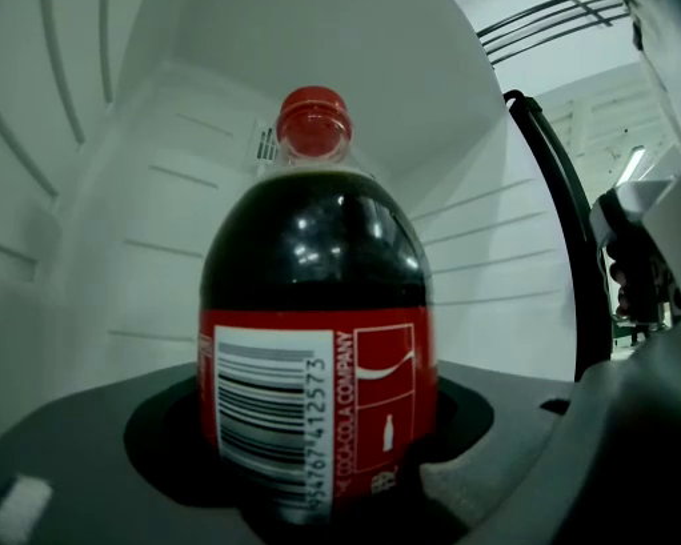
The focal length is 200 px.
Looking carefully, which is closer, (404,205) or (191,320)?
(191,320)

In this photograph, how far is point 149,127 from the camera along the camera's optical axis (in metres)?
0.097

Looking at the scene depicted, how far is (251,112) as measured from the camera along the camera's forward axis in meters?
0.162

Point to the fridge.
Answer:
[117, 255]

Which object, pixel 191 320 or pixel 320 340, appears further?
pixel 191 320

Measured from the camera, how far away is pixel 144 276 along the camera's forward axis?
10.1 cm

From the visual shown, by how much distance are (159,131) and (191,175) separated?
0.170ft

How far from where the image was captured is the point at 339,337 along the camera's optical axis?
65mm

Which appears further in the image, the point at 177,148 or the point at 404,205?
the point at 404,205

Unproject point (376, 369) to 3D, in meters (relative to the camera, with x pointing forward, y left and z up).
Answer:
(0.067, -0.013, -0.034)

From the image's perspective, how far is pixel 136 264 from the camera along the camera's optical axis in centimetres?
9.7

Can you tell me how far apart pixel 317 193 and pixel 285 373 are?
0.070 m

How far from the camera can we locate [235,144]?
150 mm

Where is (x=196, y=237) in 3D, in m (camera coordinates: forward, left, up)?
(0.127, 0.107, 0.025)

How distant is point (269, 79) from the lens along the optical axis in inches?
6.14

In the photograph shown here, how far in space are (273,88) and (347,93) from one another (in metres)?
0.085

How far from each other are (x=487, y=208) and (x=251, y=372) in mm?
278

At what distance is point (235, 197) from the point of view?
0.148m
